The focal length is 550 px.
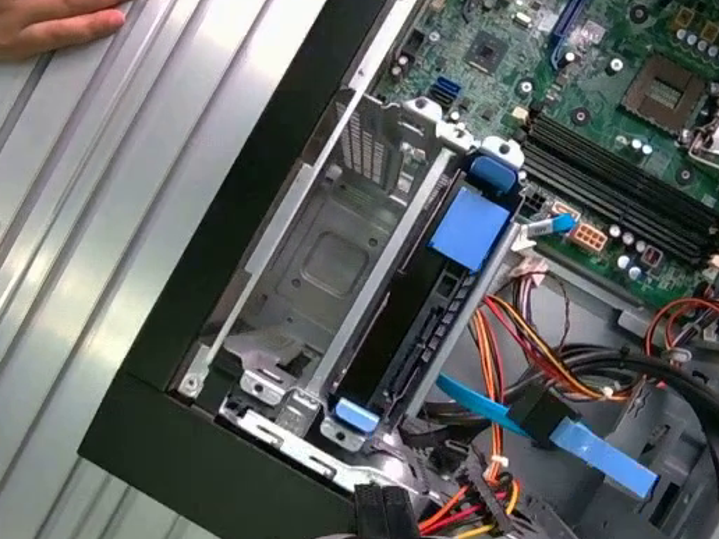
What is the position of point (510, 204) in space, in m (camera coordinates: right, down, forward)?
(0.059, -0.026, 0.219)

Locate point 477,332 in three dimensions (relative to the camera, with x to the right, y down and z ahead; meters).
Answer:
(0.063, 0.034, 0.295)

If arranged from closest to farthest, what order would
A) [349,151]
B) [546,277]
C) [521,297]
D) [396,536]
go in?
[396,536]
[349,151]
[521,297]
[546,277]

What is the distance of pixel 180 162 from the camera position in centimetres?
37.5

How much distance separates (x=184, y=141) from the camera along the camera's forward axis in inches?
14.75

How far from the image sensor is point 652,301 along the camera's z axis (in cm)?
34.7

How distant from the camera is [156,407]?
0.627 feet

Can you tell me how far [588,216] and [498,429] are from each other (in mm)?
152

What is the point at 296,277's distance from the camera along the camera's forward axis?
0.363 metres

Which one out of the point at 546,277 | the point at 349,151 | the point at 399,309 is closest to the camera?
the point at 399,309

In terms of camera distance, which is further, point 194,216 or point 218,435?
point 194,216

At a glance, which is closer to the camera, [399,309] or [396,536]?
[396,536]

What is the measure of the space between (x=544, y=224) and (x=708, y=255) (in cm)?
11.6

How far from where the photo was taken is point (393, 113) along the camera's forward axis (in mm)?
219

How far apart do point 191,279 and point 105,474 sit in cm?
24.7

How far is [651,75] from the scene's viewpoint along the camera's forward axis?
0.353m

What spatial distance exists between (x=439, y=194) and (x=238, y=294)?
0.279 feet

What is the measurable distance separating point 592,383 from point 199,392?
0.248 meters

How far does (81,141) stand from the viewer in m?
0.376

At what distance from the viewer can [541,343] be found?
0.285m

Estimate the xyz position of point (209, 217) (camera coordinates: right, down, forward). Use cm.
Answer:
(-5.3, -1.8, 19.5)

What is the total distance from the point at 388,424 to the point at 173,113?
0.270m

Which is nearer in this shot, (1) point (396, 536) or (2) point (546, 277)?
(1) point (396, 536)
